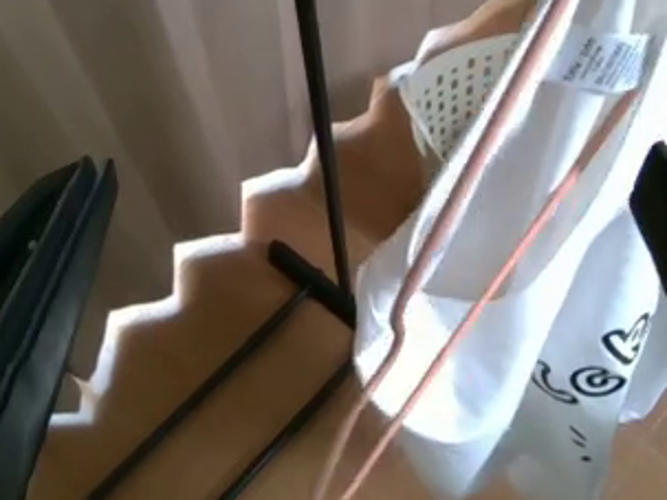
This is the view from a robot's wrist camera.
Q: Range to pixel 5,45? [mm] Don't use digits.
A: Seven hundred seventy-five millimetres
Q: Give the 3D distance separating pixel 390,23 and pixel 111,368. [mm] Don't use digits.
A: Eight hundred nine millimetres
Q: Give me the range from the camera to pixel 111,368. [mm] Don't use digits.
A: One thousand two hundred seventy millimetres
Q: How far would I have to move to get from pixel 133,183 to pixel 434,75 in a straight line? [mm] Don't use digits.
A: Five hundred twenty-four millimetres
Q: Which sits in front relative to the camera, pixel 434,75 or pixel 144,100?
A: Pixel 144,100
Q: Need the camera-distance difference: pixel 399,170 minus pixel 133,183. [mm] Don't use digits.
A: Three hundred fifty-nine millimetres
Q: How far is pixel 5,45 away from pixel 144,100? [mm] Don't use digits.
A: Two hundred twenty-nine millimetres
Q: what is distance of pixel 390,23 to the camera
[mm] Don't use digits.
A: One thousand three hundred twenty-two millimetres
